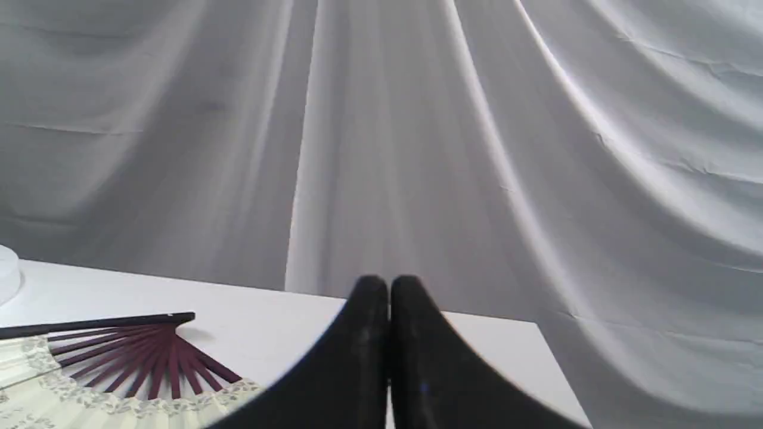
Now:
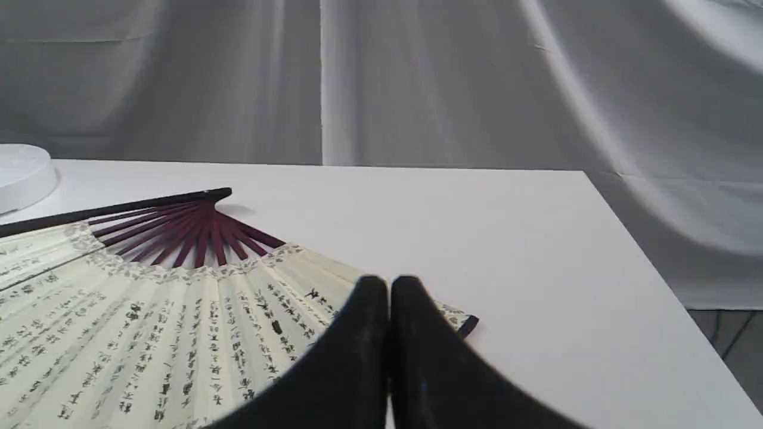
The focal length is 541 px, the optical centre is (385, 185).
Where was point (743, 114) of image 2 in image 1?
[689, 269]
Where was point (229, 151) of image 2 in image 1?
[194, 253]
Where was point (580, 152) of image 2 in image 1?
[538, 289]
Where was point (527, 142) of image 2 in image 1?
[487, 275]
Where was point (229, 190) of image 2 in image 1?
[192, 315]
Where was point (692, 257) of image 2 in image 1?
[641, 406]
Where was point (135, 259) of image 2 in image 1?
[88, 384]
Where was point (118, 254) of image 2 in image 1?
[72, 377]
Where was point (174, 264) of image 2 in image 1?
[127, 394]
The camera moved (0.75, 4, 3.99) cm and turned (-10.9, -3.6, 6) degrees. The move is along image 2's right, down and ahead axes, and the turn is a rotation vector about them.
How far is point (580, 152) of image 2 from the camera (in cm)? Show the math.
Match in image 1: (538, 289)
Lens distortion: small
With the camera's turn undone = (538, 289) rotated by (10.9, 3.6, -6) degrees = (578, 168)
Disparity in y = 168 − 152 = 16 px
Pixels from centre = 168 − 185 = -17 px
Depth = (focal length × move down − pixels from centre × move ahead) ÷ disparity = (541 × 4 − (-17) × 3.99) ÷ 16 = (2164 − (-67.83)) ÷ 16 = 2231.83 ÷ 16 = 139.5 cm
